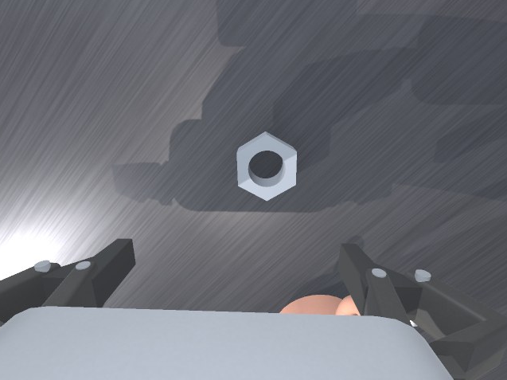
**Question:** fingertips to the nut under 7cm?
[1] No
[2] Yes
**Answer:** 2

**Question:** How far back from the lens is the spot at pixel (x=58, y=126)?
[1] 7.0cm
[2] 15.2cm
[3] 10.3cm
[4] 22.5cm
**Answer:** 2

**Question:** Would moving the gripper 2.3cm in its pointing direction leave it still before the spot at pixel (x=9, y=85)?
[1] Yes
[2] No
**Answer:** 1

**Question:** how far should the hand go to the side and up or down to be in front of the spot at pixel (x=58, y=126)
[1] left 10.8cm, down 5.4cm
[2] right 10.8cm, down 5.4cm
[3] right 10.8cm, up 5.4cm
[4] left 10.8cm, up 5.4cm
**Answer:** 4

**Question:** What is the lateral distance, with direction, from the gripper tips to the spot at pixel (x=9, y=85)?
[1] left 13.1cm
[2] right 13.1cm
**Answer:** 1

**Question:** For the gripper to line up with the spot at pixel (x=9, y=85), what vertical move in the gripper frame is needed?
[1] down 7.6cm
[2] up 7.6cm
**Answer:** 2

